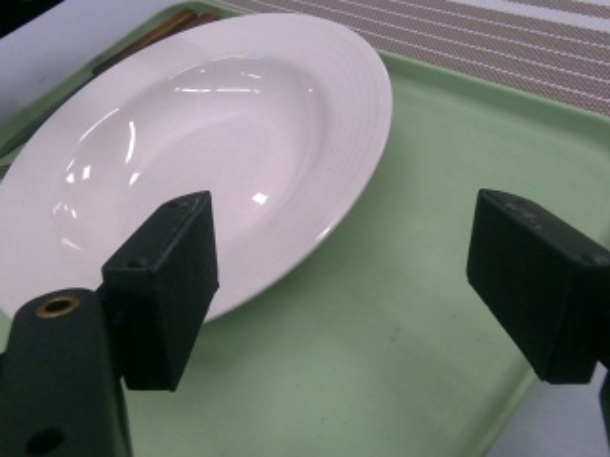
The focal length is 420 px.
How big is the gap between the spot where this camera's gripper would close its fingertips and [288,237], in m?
0.05

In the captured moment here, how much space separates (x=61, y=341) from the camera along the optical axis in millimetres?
63

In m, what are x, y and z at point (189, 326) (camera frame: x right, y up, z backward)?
(-0.024, -0.021, -0.087)

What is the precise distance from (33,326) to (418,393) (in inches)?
4.68

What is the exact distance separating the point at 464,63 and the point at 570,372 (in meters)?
0.21

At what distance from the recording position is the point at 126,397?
17.3 cm

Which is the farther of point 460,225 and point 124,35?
point 124,35

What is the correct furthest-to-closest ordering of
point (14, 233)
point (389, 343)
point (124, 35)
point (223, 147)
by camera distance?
1. point (124, 35)
2. point (223, 147)
3. point (14, 233)
4. point (389, 343)

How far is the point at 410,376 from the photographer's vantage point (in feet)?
0.48

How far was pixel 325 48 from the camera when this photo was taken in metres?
0.22

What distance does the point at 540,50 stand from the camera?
22.6 cm

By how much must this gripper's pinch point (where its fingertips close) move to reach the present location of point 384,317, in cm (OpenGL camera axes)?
(2.0, -2.8, -4.9)

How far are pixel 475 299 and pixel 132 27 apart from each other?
392mm

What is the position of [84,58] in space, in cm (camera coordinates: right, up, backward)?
(-20.1, 15.6, -38.0)

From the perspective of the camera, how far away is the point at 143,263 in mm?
73

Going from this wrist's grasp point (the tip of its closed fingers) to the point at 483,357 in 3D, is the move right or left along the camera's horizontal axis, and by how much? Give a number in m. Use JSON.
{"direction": "right", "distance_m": 0.051}

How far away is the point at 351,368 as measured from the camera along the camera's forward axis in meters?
0.15

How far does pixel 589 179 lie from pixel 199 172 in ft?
0.64

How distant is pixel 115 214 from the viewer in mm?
233

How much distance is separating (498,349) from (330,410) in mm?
62

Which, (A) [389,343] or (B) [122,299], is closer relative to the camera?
(B) [122,299]

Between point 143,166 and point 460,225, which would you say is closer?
point 460,225

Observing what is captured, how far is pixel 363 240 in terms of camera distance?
18.4 cm

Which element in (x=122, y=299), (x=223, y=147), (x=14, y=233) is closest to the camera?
(x=122, y=299)

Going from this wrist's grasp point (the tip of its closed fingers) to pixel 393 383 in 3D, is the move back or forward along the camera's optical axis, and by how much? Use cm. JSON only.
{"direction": "forward", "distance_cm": 3.4}

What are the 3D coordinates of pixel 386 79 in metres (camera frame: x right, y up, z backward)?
(0.037, 0.068, -0.186)
